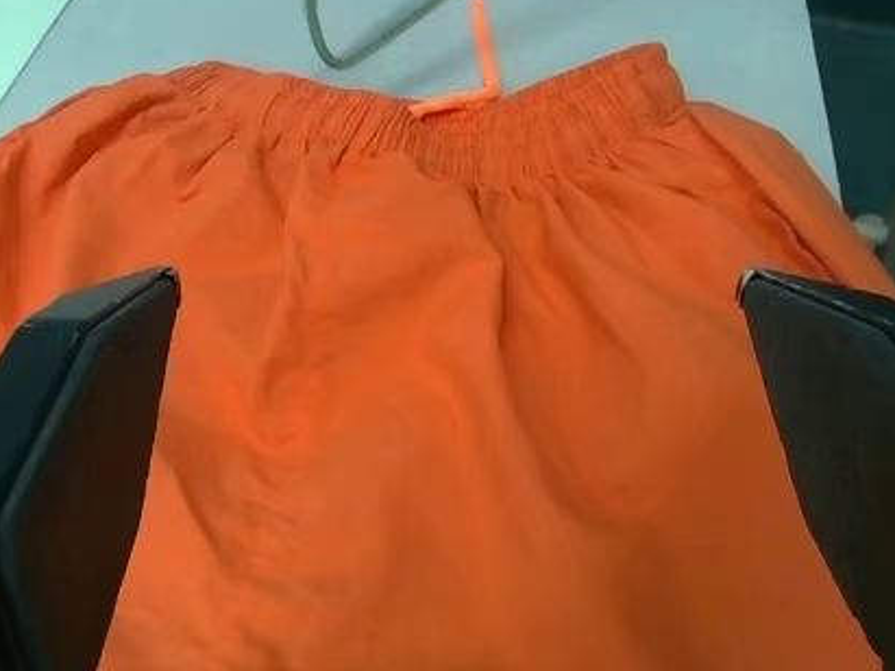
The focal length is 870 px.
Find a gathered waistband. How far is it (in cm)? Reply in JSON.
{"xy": [560, 123], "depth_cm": 31.0}
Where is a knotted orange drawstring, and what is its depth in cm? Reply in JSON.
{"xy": [488, 66], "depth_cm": 37.2}
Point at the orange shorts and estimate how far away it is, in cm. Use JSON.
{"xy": [469, 469], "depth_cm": 24.2}
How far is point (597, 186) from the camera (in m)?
0.29
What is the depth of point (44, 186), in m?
0.34
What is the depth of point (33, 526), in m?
0.07
